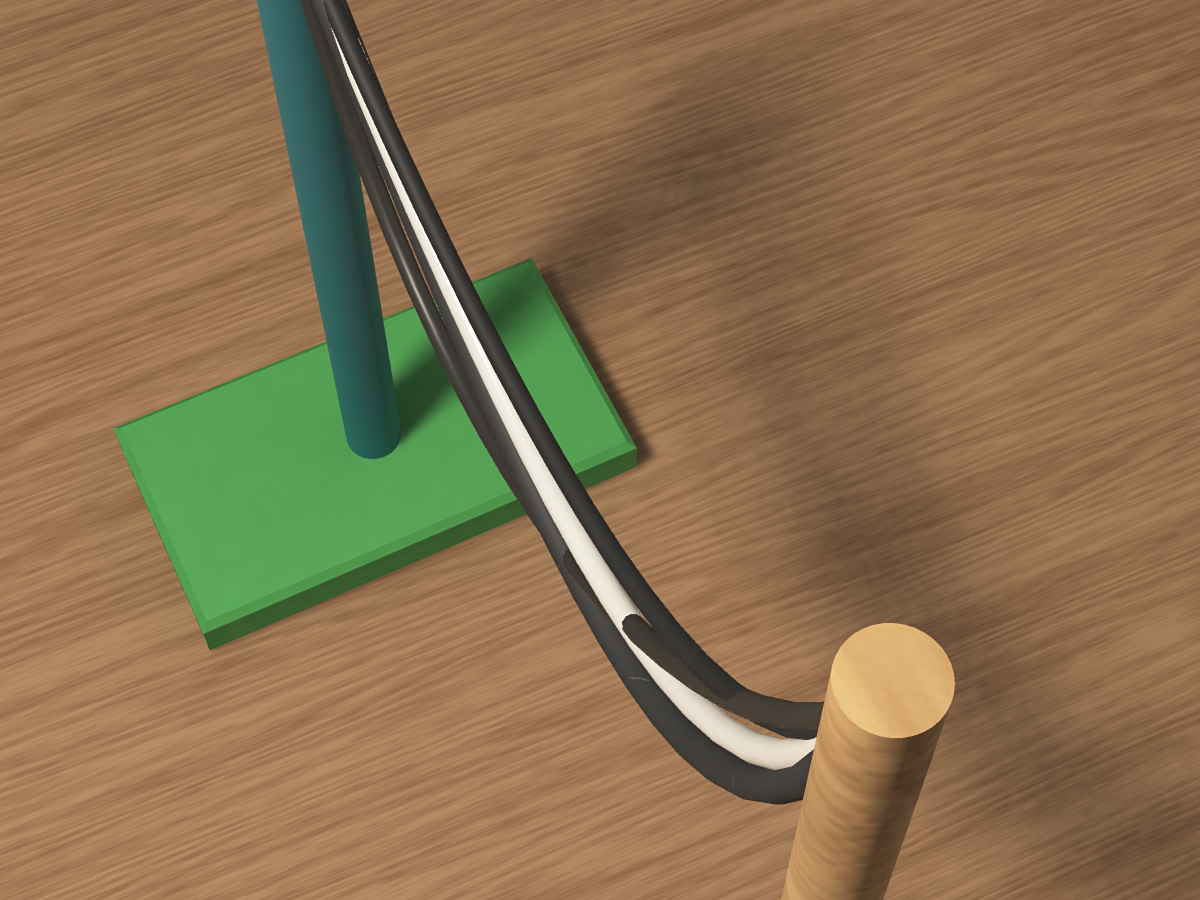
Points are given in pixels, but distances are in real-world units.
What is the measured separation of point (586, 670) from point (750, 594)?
1.93 inches

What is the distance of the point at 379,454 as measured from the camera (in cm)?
64.0

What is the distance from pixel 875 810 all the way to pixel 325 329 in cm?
31.9

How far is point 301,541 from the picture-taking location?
0.631m

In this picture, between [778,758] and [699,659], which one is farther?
[699,659]

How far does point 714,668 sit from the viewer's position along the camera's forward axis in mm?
365

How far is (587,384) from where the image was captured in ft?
2.141

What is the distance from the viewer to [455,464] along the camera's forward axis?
0.641 meters

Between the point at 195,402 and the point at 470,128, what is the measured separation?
0.124 meters

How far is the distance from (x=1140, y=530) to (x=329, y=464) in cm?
22.0

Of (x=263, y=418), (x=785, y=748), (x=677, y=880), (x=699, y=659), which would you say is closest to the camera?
(x=785, y=748)

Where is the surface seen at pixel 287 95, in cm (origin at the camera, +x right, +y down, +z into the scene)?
(-6.5, -7.4, 49.9)

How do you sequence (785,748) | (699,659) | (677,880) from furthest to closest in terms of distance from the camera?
(677,880), (699,659), (785,748)

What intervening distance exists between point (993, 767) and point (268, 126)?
11.16 inches

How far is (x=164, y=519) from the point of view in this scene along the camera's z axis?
0.634 metres

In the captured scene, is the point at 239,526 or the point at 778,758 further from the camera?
the point at 239,526

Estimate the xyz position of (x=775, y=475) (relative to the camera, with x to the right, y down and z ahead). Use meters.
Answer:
(0.048, 0.007, 0.656)

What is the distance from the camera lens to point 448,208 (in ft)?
2.287

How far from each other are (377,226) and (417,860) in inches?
7.53

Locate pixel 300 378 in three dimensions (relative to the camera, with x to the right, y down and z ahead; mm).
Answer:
(-82, -20, 654)

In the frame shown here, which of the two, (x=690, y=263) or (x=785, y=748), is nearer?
(x=785, y=748)

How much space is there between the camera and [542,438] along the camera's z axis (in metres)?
0.417

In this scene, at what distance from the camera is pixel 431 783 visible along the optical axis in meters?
0.615
